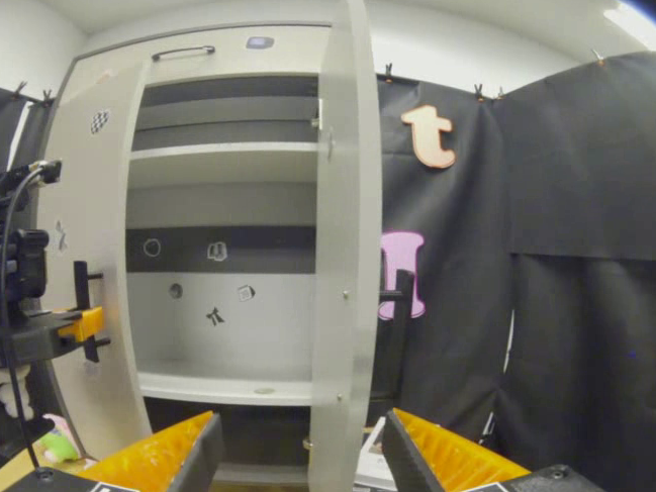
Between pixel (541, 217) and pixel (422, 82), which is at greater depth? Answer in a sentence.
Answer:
Comparing pixel (422, 82) and pixel (541, 217), the more distant object is pixel (422, 82).
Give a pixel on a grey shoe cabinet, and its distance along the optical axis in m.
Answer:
(225, 225), 0.770 m
